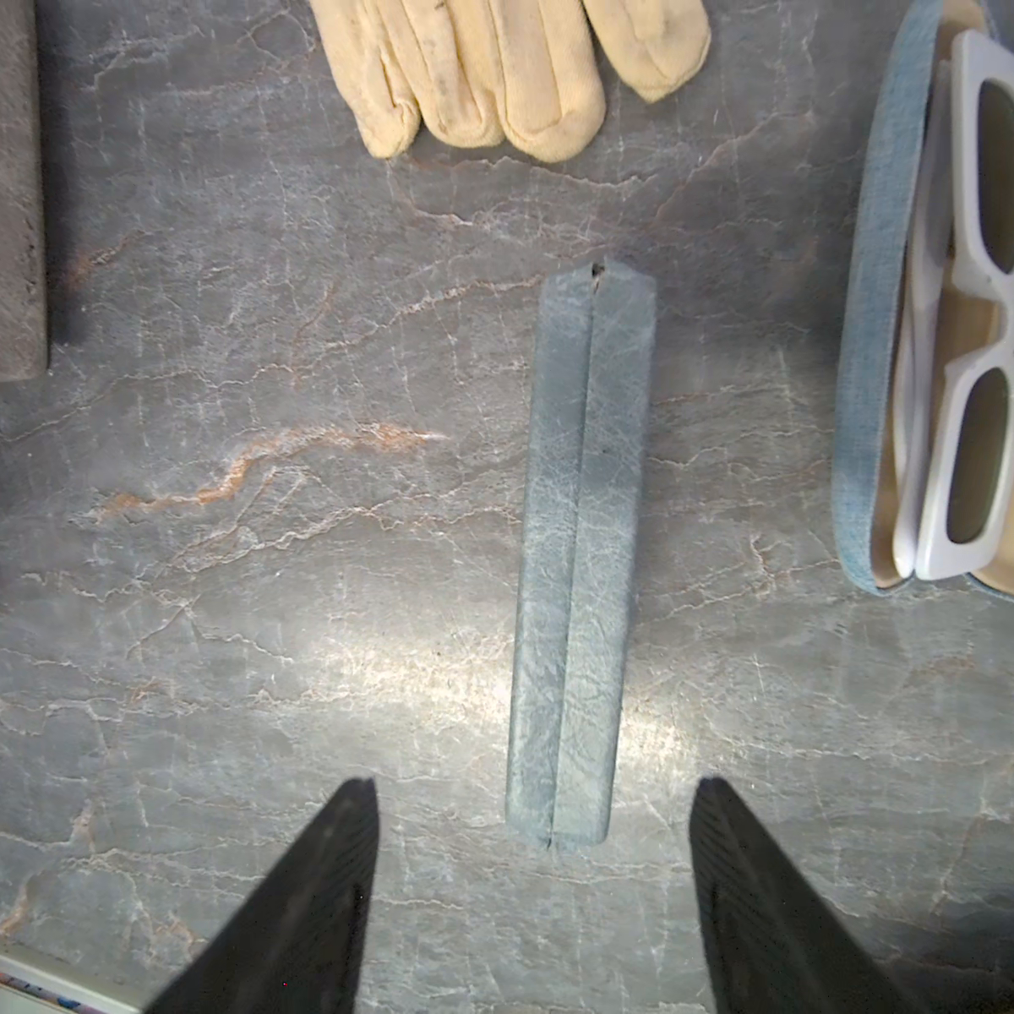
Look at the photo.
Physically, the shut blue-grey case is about 16.1 cm in length.
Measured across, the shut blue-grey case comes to 3.2 cm.
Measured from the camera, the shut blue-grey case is 16.2 cm away.
